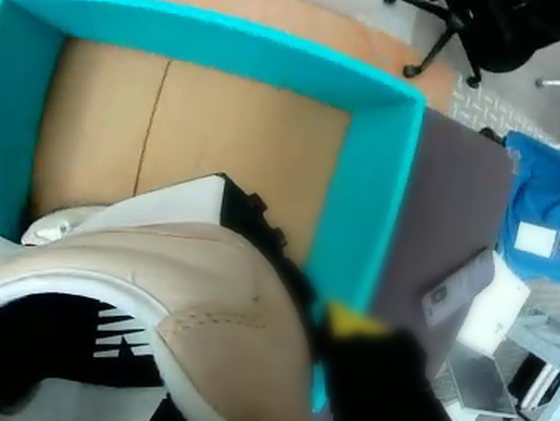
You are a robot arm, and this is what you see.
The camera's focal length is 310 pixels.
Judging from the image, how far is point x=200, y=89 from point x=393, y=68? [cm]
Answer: approximately 105.3 centimetres
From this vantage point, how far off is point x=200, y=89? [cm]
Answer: approximately 30.2 centimetres
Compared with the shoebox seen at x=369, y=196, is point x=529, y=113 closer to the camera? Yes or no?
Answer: no
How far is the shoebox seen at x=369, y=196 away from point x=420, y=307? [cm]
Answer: approximately 26.5 centimetres
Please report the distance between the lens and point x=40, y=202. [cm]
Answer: approximately 29.4 centimetres
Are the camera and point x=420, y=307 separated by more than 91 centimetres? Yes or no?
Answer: no
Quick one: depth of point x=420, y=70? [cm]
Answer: approximately 108.0 centimetres
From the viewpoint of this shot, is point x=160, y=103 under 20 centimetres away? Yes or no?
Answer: no
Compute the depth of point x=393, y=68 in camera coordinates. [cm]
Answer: approximately 109.7 centimetres
